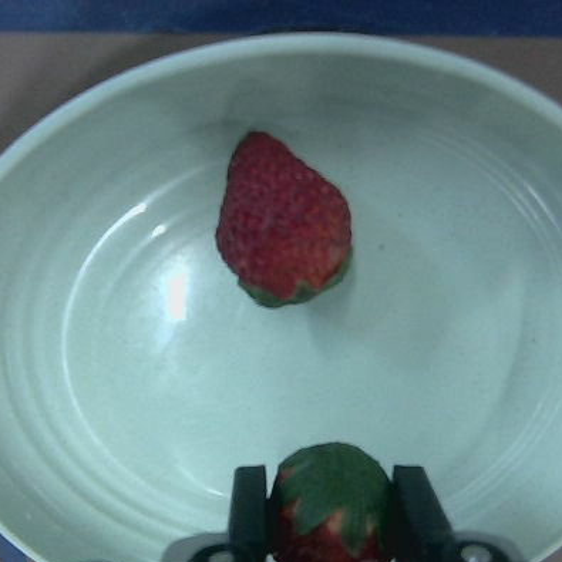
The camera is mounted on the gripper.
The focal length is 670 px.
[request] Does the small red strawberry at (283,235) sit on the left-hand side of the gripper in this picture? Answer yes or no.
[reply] Yes.
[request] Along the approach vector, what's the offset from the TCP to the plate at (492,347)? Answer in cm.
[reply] Approx. 3.8 centimetres.
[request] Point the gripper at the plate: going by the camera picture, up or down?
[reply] Up.
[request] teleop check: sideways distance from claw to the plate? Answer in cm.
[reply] 4.7 centimetres to the right.
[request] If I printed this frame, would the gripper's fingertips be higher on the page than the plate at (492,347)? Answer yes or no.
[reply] No.
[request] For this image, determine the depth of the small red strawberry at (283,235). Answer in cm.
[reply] Approx. 14.1 centimetres.
